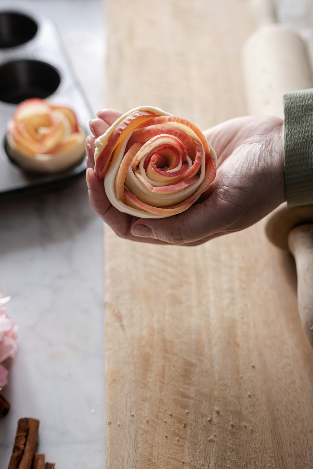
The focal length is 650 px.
(1) At what distance from the camera does pixel [30, 116] appear? Roughly is fine. Write numbers in words.
Solution: Fifty-eight centimetres.
(2) Tell which is farther away: pixel [293, 216] or the second apple rose pastry at [154, 163].
Solution: Pixel [293, 216].
(3) Compute the depth of pixel [109, 369] in camera coordinates. Roughly is fine. Write numbers in words.
Solution: Forty-nine centimetres.
(4) Depth of pixel [25, 365] from the viewer? Roughly is fine. Write numbers in words.
Solution: Fifty centimetres.
